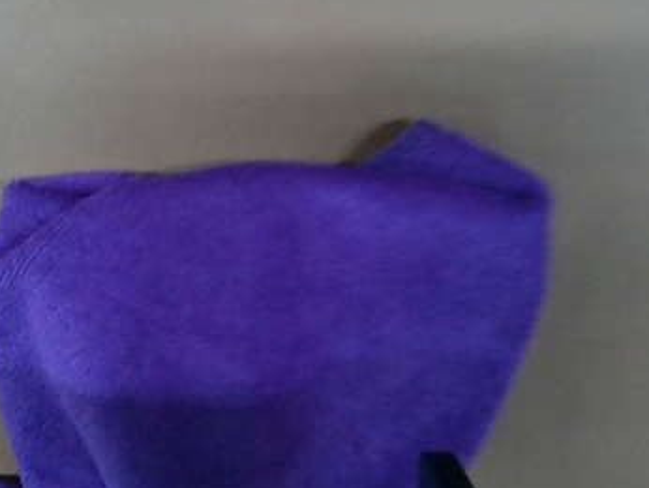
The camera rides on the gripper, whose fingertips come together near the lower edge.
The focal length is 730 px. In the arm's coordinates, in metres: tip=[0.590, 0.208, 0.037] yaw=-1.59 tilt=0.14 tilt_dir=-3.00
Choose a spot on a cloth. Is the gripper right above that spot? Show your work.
Cloth: pixel (231, 348)
Where the gripper would land: (212, 448)
Offset right in the image ≈ 0.005 m
Offset up in the image ≈ 0.022 m
Image right, in the arm's axes = (cos(yaw), sin(yaw)) = (cos(-1.59), sin(-1.59)) = (-0.019, -1.000)
Image up, in the arm's axes = (-sin(yaw), cos(yaw)) = (1.000, -0.019)
Move = offset right × image right + offset up × image up = 0.005 × (-0.019, -1.000) + 0.022 × (1.000, -0.019) = (0.022, -0.005) m
Target = tip + move = (0.590, 0.208) + (0.022, -0.005) = (0.612, 0.203) m
Length of the move = √(0.022² + (-0.005)²) = 0.023 m
Lined up (within 0.02 m)? 0.023 ≥ 0.02, so no
